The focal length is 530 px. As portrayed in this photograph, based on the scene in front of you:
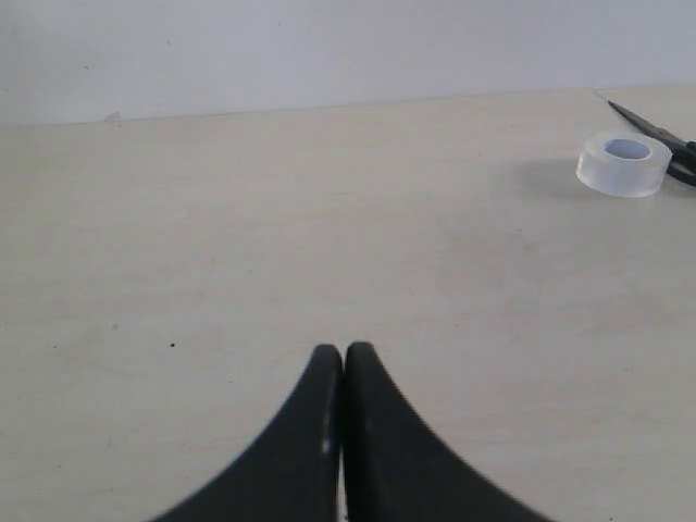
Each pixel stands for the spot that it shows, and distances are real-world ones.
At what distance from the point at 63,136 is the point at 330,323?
0.458m

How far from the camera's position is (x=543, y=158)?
55.5cm

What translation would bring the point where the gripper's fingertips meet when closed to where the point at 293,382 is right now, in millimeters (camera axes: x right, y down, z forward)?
(-33, 58, 212)

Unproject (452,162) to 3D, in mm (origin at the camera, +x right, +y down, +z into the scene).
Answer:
(109, -78, 554)

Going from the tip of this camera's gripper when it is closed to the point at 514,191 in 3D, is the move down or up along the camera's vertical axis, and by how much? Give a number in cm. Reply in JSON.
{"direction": "up", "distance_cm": 7.5}

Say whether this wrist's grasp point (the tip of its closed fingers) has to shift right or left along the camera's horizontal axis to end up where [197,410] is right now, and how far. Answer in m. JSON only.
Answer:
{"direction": "left", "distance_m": 0.088}

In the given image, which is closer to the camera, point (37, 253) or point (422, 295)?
point (422, 295)

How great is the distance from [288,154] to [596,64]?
40.2 centimetres

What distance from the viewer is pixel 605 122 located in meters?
0.618

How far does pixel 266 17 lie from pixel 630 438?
533 millimetres

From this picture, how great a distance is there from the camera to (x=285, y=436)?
0.260ft

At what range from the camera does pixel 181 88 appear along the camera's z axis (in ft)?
2.142

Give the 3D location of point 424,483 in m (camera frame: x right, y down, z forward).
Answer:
(0.010, 0.031, 0.067)

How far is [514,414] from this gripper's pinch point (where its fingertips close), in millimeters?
222

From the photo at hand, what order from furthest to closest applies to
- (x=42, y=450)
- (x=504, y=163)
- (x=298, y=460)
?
(x=504, y=163), (x=42, y=450), (x=298, y=460)

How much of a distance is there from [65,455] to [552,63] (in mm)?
643

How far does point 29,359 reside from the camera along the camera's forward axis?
1.169 ft

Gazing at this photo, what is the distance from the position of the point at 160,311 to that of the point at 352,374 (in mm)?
320

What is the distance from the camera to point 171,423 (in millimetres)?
312

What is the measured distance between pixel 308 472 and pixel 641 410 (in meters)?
0.302

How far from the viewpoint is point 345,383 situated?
0.097 meters

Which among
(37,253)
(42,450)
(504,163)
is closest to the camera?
(42,450)

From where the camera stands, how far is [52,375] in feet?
1.130

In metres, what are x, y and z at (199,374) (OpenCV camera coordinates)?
(-0.093, 0.086, 0.340)

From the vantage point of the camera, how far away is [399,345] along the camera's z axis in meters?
0.353

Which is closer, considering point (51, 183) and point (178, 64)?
point (51, 183)

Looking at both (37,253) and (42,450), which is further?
(37,253)
